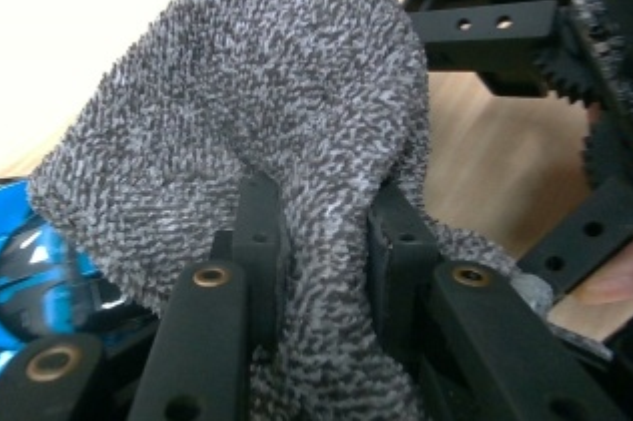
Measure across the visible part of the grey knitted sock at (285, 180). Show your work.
True span ≈ 8.9 cm
Opposite edges: (31, 180), (423, 180)
Span in pixels = 423 - 31 = 392 px
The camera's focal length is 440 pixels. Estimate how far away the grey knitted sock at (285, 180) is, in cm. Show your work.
Distance = focal length × true span / span in pixels = 440 × 8.9 / 392 = 10.0 cm
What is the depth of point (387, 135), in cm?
8.6
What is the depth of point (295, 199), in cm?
8.6
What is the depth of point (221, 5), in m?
0.097
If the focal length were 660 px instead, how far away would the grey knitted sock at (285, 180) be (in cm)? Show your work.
Distance = focal length × true span / span in pixels = 660 × 8.9 / 392 = 15.0 cm
